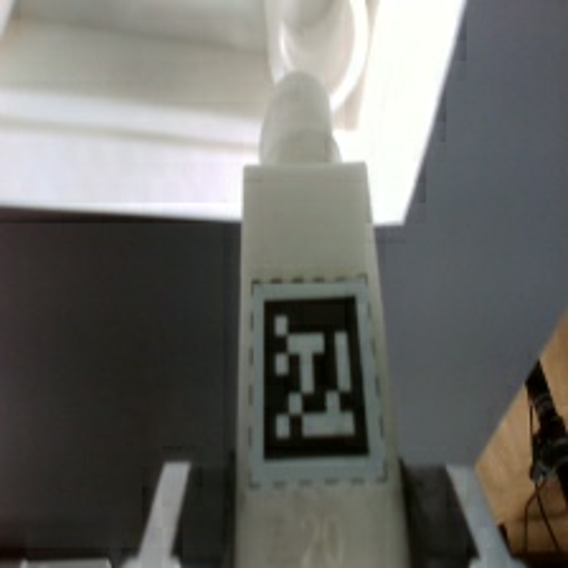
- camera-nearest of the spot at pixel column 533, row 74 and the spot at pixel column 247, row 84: The spot at pixel column 247, row 84.
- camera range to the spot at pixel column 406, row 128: 0.152 m.
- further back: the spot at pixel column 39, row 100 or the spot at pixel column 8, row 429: The spot at pixel column 8, row 429.
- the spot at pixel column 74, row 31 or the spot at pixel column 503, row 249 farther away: The spot at pixel column 503, row 249.
